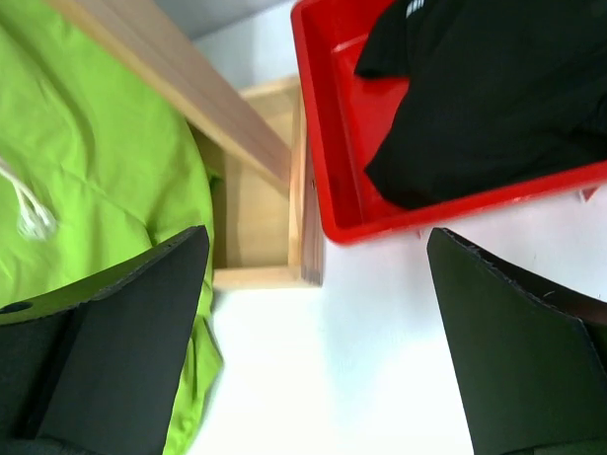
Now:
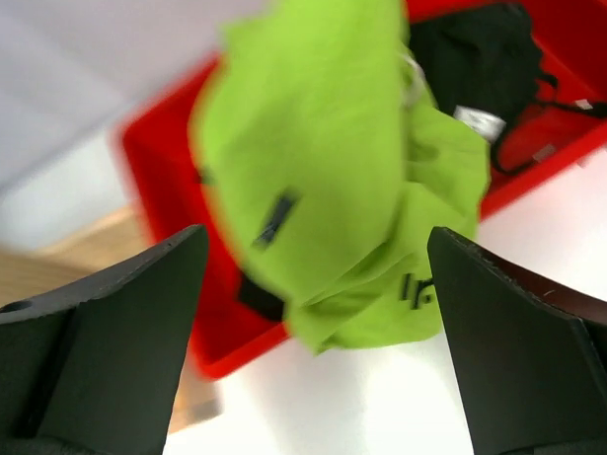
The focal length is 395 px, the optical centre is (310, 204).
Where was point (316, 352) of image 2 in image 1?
hidden
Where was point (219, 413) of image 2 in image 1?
[320, 285]
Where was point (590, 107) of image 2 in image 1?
out of view
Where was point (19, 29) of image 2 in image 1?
out of view
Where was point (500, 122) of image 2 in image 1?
out of view
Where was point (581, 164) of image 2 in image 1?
out of view
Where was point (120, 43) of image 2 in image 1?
out of view
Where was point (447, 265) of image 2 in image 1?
on the gripper
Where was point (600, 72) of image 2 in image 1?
out of view
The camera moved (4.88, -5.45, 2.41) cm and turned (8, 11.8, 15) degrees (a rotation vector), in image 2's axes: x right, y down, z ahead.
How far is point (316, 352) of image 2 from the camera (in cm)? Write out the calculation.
In image 1: hidden, so can't triangulate
Depth by eye ≈ 29.0 cm
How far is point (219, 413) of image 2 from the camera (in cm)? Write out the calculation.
In image 1: (320, 285)
Lens distortion: too large to triangulate
Depth by eye ≈ 37.2 cm
